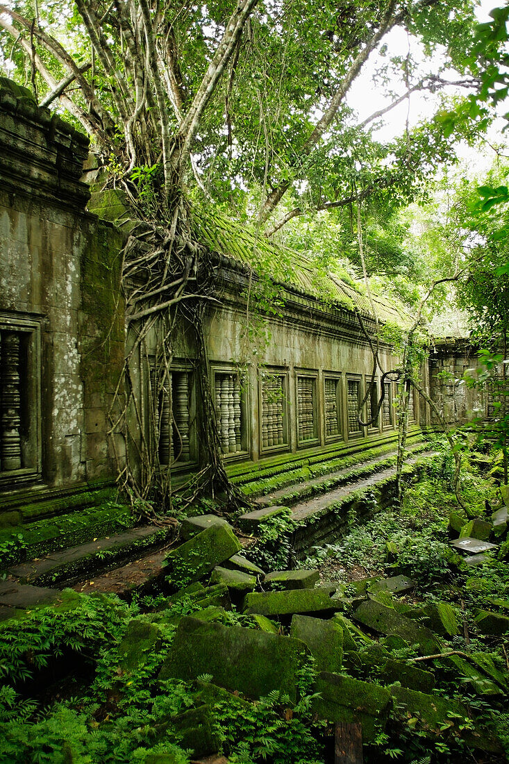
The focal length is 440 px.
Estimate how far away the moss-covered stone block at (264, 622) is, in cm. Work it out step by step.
Edges: (250, 615), (279, 631)
True size ≈ 22.3 cm
Size in the image = sqrt((279 - 250)^2 + (631 - 615)^2) = 33 px
Distance = focal length * true size / size in the image = 440 * 22.3 / 33 = 297.3 cm
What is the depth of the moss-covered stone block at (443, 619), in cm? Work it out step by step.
Edges: (424, 622), (458, 622)
True size ≈ 29.8 cm
Size in the image = 458 - 424 = 34 px
Distance = focal length * true size / size in the image = 440 * 29.8 / 34 = 385.6 cm
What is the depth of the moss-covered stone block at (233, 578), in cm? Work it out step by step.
Edges: (211, 575), (256, 583)
True size ≈ 37.9 cm
Size in the image = sqrt((256 - 211)^2 + (583 - 575)^2) = 46 px
Distance = focal length * true size / size in the image = 440 * 37.9 / 46 = 362.5 cm
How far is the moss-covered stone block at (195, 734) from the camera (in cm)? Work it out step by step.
Edges: (189, 709), (205, 756)
True size ≈ 20.6 cm
Size in the image = sqrt((205 - 189)^2 + (756 - 709)^2) = 50 px
Distance = focal length * true size / size in the image = 440 * 20.6 / 50 = 181.3 cm
